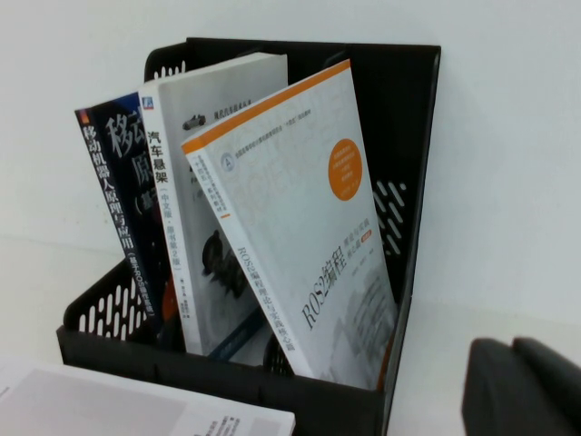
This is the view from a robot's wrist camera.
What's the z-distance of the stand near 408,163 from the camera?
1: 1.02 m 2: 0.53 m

2

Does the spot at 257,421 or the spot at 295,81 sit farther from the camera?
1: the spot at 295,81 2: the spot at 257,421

1

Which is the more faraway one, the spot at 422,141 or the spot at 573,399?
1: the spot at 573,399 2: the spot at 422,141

2

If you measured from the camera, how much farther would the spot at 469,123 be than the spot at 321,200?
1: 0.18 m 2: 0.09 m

2

